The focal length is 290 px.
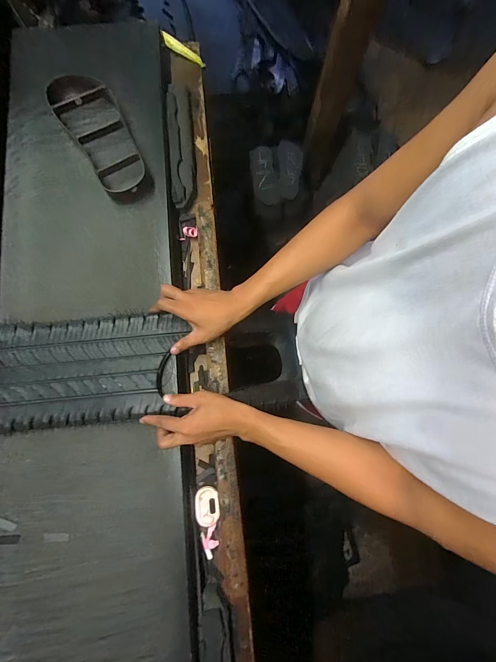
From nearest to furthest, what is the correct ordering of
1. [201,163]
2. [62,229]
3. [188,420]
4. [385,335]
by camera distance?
1. [385,335]
2. [188,420]
3. [62,229]
4. [201,163]

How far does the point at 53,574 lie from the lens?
445 mm

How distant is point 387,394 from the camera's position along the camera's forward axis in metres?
0.28

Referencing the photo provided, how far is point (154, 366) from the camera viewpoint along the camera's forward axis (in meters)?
0.48

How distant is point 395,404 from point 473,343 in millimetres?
96

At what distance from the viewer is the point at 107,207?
0.55 metres

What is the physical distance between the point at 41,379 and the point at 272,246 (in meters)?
1.22

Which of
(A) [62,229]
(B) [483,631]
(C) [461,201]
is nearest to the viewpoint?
(C) [461,201]

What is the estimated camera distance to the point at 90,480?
478mm

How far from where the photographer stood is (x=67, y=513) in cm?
46.4

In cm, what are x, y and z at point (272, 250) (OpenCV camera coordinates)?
(12.6, -41.6, 150.3)

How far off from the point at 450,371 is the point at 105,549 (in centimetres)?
54.6

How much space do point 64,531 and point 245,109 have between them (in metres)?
1.89

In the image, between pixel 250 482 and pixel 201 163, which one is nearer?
pixel 201 163

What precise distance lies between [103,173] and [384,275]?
0.52 metres

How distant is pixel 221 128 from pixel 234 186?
0.968ft

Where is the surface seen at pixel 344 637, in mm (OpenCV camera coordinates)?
(361, 1141, 1084)

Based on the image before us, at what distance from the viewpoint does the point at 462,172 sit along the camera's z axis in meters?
0.20

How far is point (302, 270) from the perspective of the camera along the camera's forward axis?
0.45 m

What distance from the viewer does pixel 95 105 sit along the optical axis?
55.2 cm

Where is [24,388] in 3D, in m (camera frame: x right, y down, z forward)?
(-0.363, 0.094, 0.473)

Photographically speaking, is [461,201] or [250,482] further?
[250,482]
